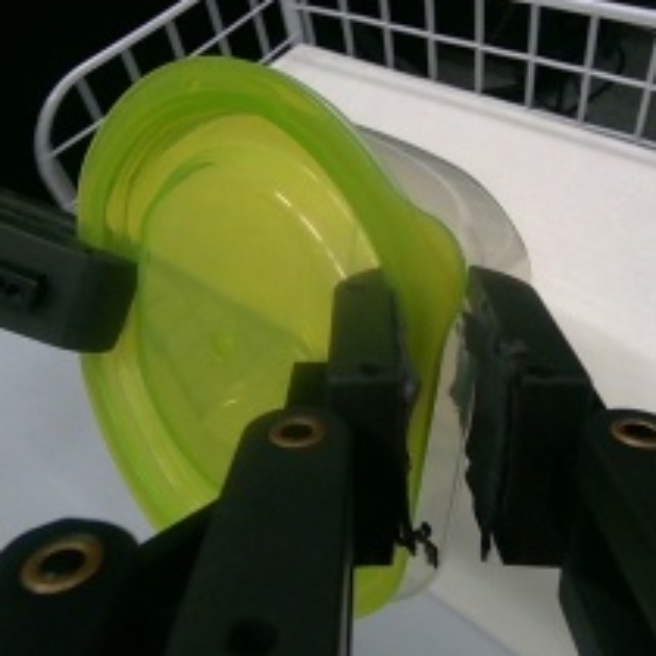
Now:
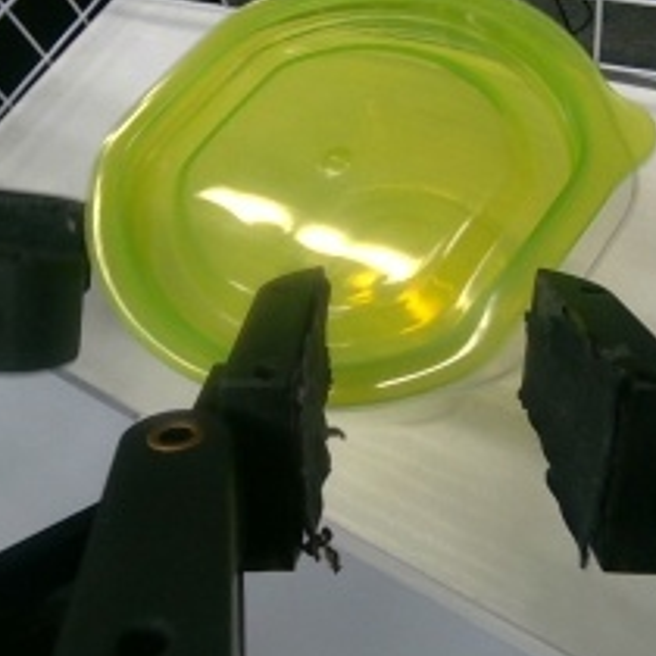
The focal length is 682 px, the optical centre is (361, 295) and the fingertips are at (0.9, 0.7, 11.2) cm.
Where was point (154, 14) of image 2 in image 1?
[327, 64]
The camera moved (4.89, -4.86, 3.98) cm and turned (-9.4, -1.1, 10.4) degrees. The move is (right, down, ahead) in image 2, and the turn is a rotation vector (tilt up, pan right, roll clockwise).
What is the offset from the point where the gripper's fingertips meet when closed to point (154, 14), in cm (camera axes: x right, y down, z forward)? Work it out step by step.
In image 1: (327, 64)
Lens distortion: small
Without the rotation = (327, 64) rotated by (9.4, 1.1, -10.4) degrees = (283, -58)
Parallax in x = 283 − 154 = 129 px
Pixels from centre = 283 − 361 = -78 px
Depth = (focal length × move right − pixels from centre × move ahead) ÷ parallax = (682 × 4.89 − (-78) × 3.98) ÷ 129 = (3334.98 − (-310.44)) ÷ 129 = 3645.42 ÷ 129 = 28.3 cm
Right of the camera ≈ -8.6 cm
Down from the camera ≈ -11.8 cm
Offset = (right, down, depth) − fingertips = (-8.6, -11.8, 28.3) − (0.9, 0.7, 11.2) = (-9.5, -12.5, 17.1) cm
Between the fingers? no
